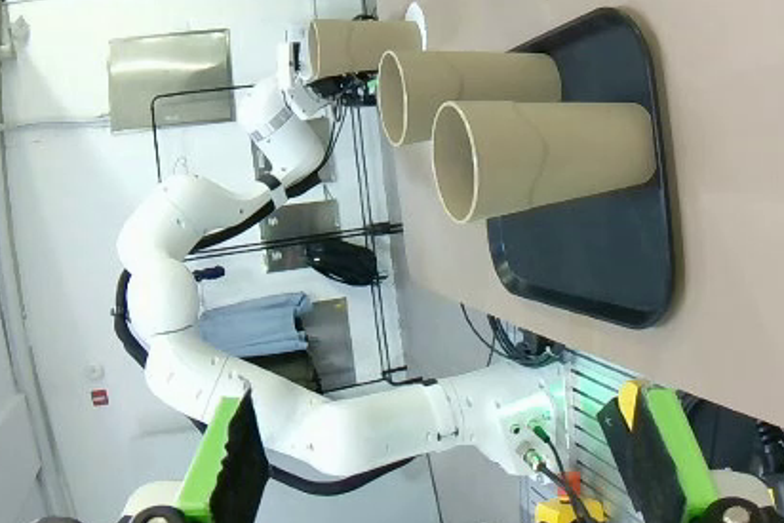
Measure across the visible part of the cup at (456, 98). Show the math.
Physical size ~ 16.8 cm
Endpoints: (379, 98), (558, 98)
Size in pixels = 558 - 379 = 179 px
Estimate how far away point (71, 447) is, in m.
3.877
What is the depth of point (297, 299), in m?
4.225
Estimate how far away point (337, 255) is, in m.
4.280
